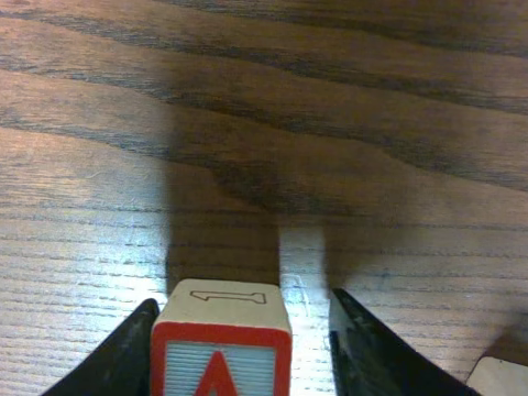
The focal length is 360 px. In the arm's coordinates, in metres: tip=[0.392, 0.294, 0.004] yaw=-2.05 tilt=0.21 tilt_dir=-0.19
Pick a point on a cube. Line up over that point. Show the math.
Cube: at (220, 354)
Spot straight below the gripper: (236, 327)
Error right in the image ≈ -0.002 m
Error up in the image ≈ 0.004 m
Image right, in the arm's axes = (cos(yaw), sin(yaw)) = (cos(-2.05), sin(-2.05)) = (-0.461, -0.887)
Image up, in the arm's axes = (-sin(yaw), cos(yaw)) = (0.887, -0.461)
Move = error right × image right + error up × image up = -0.002 × (-0.461, -0.887) + 0.004 × (0.887, -0.461) = (0.004, 0.000) m
Goal = tip + move = (0.392, 0.294) + (0.004, 0.000) = (0.396, 0.294) m
Length of the move = √(0.004² + 0.000²) = 0.004 m
Lined up before the move (within 0.02 m)? 0.004 < 0.02, so yes
